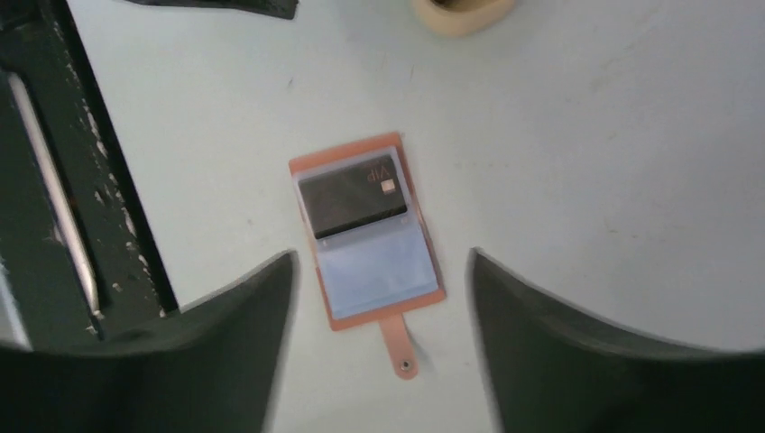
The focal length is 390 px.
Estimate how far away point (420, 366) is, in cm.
34.8
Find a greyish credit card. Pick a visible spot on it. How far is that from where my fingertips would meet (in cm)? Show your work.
Where the fingertips would meet: at (381, 260), depth ≈ 14.9 cm
Greyish credit card: at (352, 196), depth ≈ 34.1 cm
Ahead = object depth − fingertip depth = 34.1 − 14.9 = 19.2 cm
Right of the fingertips ≈ -2.8 cm
Down from the fingertips ≈ -3.5 cm
Total distance = √(ahead² + right² + down²) = √(19.2² + (-2.8)² + (-3.5)²) = 19.7 cm
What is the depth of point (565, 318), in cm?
8.6
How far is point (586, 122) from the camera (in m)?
0.360
